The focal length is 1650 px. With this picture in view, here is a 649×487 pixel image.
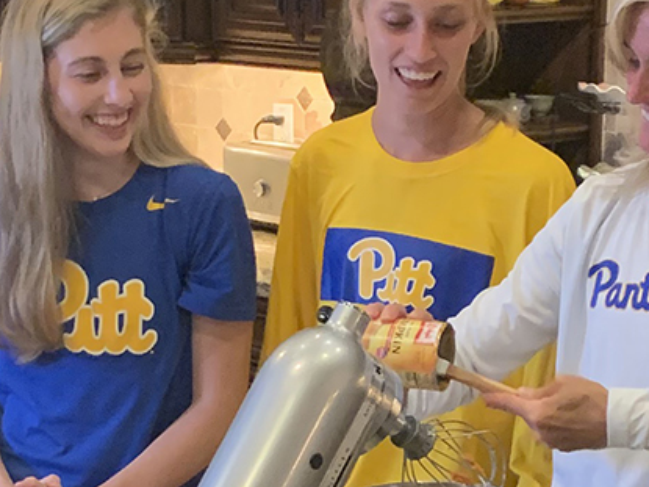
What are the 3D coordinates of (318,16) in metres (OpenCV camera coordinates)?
(-0.01, -0.52, 3.75)

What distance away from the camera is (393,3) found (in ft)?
7.49

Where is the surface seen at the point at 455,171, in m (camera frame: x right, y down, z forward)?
(0.18, -0.10, 2.30)

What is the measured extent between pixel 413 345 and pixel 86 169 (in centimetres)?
85

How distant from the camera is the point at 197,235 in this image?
88.6 inches

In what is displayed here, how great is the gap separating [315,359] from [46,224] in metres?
0.90

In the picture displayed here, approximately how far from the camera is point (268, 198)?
148 inches

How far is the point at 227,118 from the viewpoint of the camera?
4.36 m

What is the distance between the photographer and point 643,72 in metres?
1.78

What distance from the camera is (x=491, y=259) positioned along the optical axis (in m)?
2.24

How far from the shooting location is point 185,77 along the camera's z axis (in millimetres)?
4428

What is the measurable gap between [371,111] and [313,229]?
0.68 feet

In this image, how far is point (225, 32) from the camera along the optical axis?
398 cm

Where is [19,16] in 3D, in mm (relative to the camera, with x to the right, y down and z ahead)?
(-413, -308, 2253)

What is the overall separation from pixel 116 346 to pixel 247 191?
161 cm

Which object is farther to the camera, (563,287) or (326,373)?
(563,287)

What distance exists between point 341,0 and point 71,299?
1.55m

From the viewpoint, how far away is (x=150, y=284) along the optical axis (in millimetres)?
2224

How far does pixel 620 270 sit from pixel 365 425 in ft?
1.76
